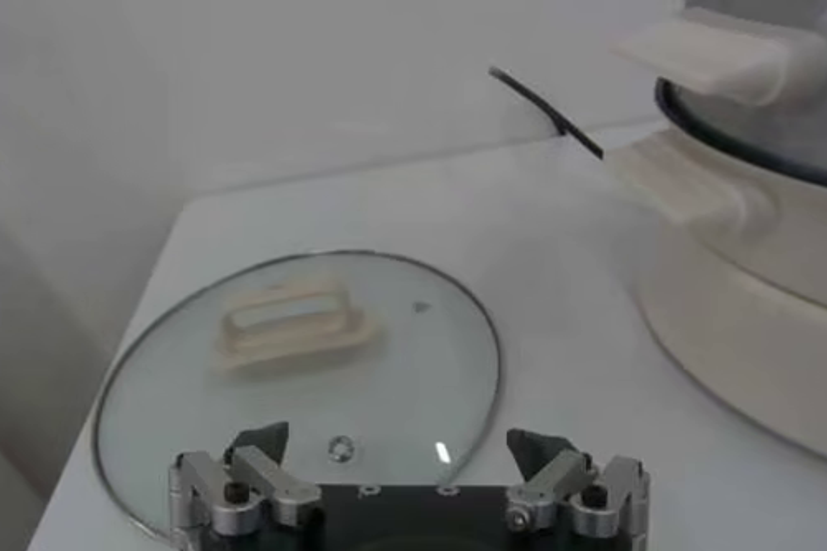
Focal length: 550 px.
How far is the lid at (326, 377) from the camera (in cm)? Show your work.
Real size ≈ 28.0 cm
Opposite edges: (94, 422), (499, 344)
Size in the image = √((499 − 94)² + (422 − 344)²) = 412 px
Depth = focal length × real size / size in the image = 550 × 28.0 / 412 = 37.4 cm
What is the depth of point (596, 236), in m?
0.47
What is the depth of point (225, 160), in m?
0.62
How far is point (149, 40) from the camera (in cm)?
53.8
